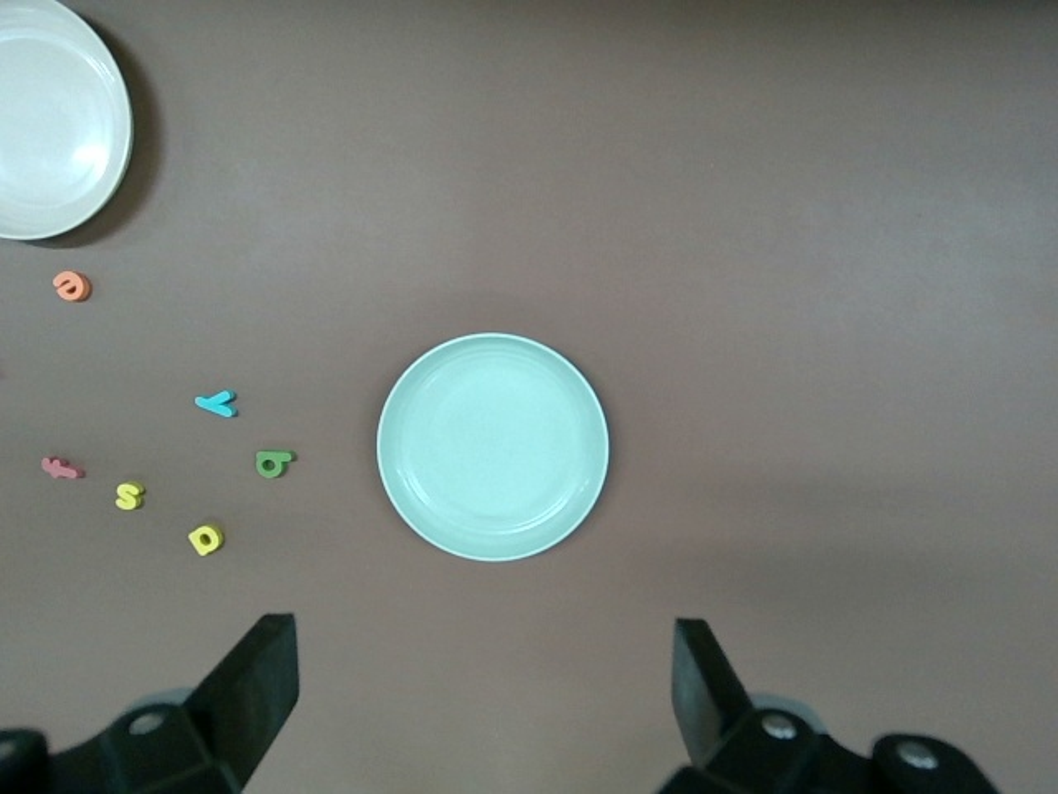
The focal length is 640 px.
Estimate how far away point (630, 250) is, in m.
0.544
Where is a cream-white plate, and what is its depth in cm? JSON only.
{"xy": [63, 98], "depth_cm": 54.1}
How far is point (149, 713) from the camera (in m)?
0.108
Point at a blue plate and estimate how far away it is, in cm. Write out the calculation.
Pixel: (493, 442)
Opposite edges: (377, 447), (607, 447)
Span in pixels = 607 - 377 = 230 px
Actual span ~ 19.6 cm
Distance = focal length * actual span / span in pixels = 640 * 19.6 / 230 = 54.5 cm
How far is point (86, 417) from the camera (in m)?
0.584
